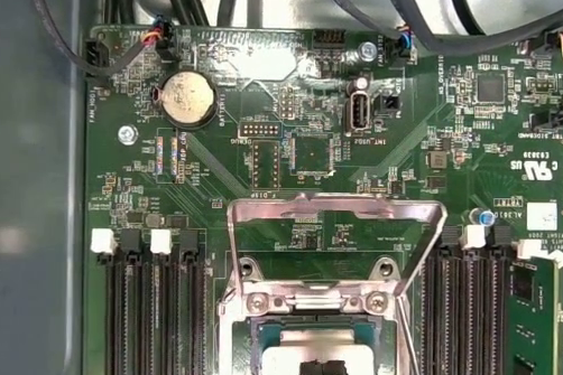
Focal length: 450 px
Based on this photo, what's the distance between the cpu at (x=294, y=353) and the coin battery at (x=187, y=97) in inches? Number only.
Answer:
4.1
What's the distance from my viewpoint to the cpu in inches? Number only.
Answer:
6.6
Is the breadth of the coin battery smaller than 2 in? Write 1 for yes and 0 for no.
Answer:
1
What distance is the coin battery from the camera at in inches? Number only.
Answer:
6.7
